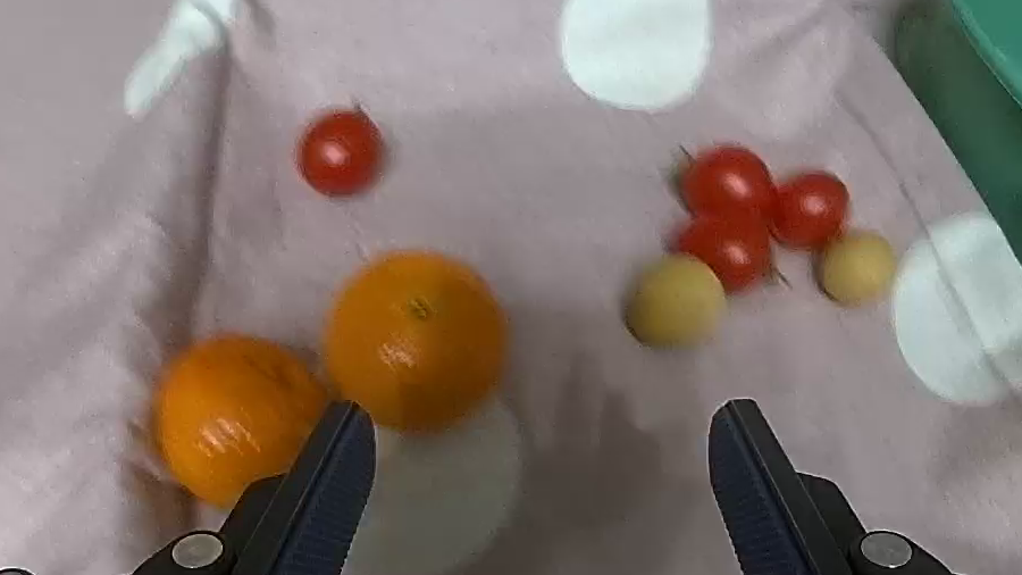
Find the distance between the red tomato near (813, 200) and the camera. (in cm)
It's about 22.6 cm away.
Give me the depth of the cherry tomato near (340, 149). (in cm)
21.2 cm.
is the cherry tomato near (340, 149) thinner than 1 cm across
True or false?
False
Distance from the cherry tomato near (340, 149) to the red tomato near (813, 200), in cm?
Roughly 15.7 cm.
